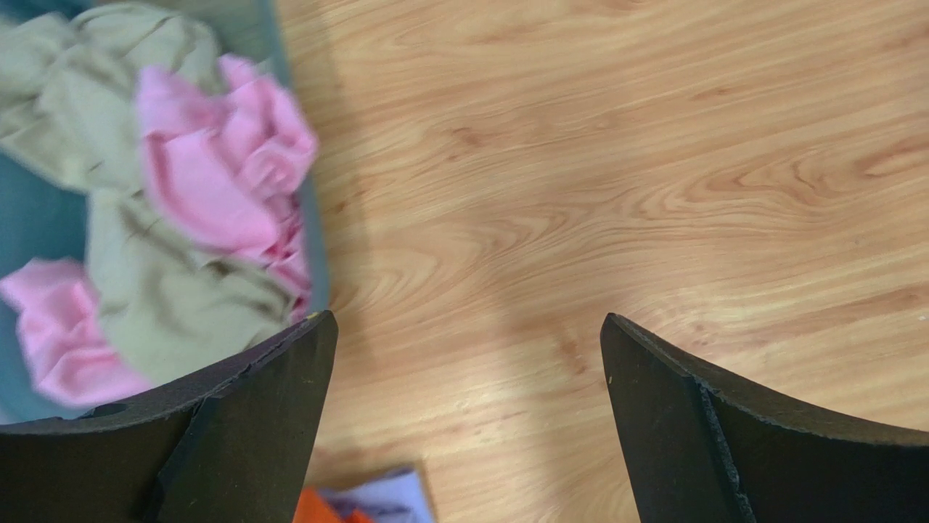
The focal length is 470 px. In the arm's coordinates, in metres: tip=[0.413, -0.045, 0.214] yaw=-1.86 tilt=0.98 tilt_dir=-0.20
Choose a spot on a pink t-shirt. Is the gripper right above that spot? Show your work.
Pink t-shirt: pixel (218, 163)
Going straight down, the gripper lands at: (507, 319)
Error right in the picture ≈ -0.148 m
Error up in the picture ≈ 0.083 m
Picture right, in the arm's axes = (cos(yaw), sin(yaw)) = (cos(-1.86), sin(-1.86)) = (-0.285, -0.958)
Picture up, in the arm's axes = (-sin(yaw), cos(yaw)) = (0.958, -0.285)
Move = error right × picture right + error up × picture up = -0.148 × (-0.285, -0.958) + 0.083 × (0.958, -0.285) = (0.122, 0.118) m
Goal = tip + move = (0.413, -0.045) + (0.122, 0.118) = (0.535, 0.073) m
Length of the move = √(0.122² + 0.118²) = 0.170 m
Lined up (within 0.02 m)? 0.170 ≥ 0.02, so no
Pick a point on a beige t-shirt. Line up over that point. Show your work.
Beige t-shirt: pixel (164, 305)
Going straight down, the gripper lands at: (507, 319)
Error right in the picture ≈ -0.219 m
Error up in the picture ≈ 0.008 m
Picture right, in the arm's axes = (cos(yaw), sin(yaw)) = (cos(-1.86), sin(-1.86)) = (-0.285, -0.958)
Picture up, in the arm's axes = (-sin(yaw), cos(yaw)) = (0.958, -0.285)
Move = error right × picture right + error up × picture up = -0.219 × (-0.285, -0.958) + 0.008 × (0.958, -0.285) = (0.070, 0.208) m
Goal = tip + move = (0.413, -0.045) + (0.070, 0.208) = (0.483, 0.163) m
Length of the move = √(0.070² + 0.208²) = 0.219 m
Already lined up (within 0.02 m)? 0.219 ≥ 0.02, so no
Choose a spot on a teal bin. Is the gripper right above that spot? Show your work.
Teal bin: pixel (43, 229)
Going straight down, the gripper lands at: (507, 319)
Error right in the picture ≈ -0.348 m
Error up in the picture ≈ 0.064 m
Picture right, in the arm's axes = (cos(yaw), sin(yaw)) = (cos(-1.86), sin(-1.86)) = (-0.285, -0.958)
Picture up, in the arm's axes = (-sin(yaw), cos(yaw)) = (0.958, -0.285)
Move = error right × picture right + error up × picture up = -0.348 × (-0.285, -0.958) + 0.064 × (0.958, -0.285) = (0.160, 0.315) m
Goal = tip + move = (0.413, -0.045) + (0.160, 0.315) = (0.573, 0.270) m
Length of the move = √(0.160² + 0.315²) = 0.353 m
Lined up (within 0.02 m)? 0.353 ≥ 0.02, so no
